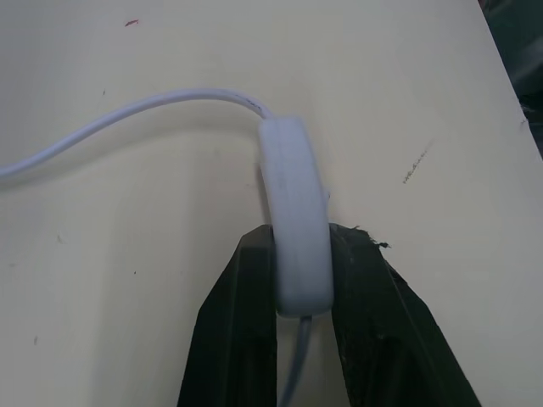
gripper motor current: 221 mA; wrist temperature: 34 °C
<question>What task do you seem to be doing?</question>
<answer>I seem to be gripping or handling a small white device on a cable.</answer>
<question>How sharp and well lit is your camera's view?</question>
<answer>The view is somewhat soft and dimly lit, but the main shapes are still clear.</answer>
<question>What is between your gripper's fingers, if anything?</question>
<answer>A pale, rounded rectangular piece with a thin cord coming out of each end is between them.</answer>
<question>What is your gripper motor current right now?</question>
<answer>221 mA</answer>
<question>Is the spot at pixel (359, 186) in front of the switch seen at (294, 222), as seen from the camera? Return a boolean.</question>
<answer>false</answer>
